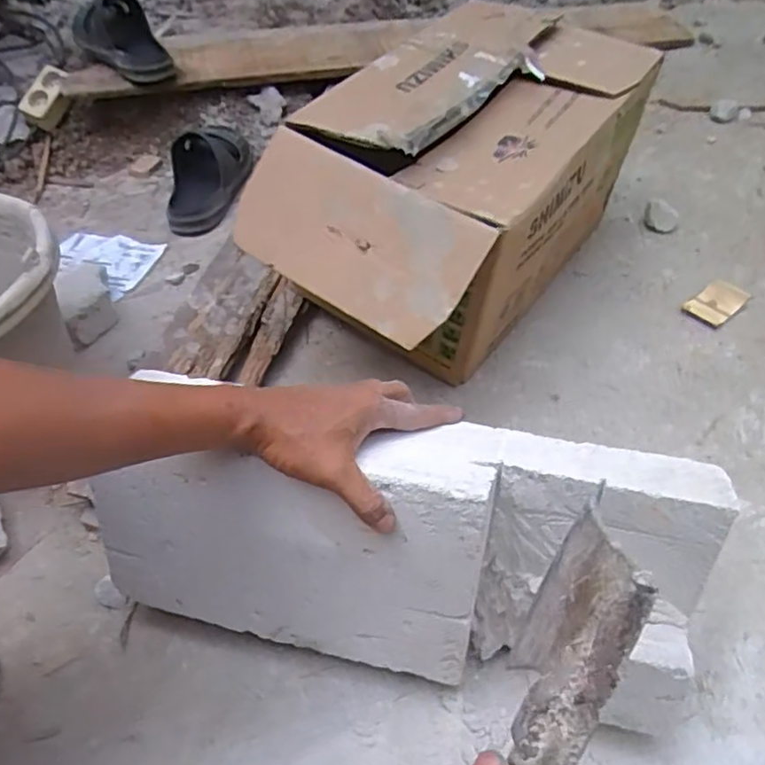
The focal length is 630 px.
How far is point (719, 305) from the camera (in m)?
0.83
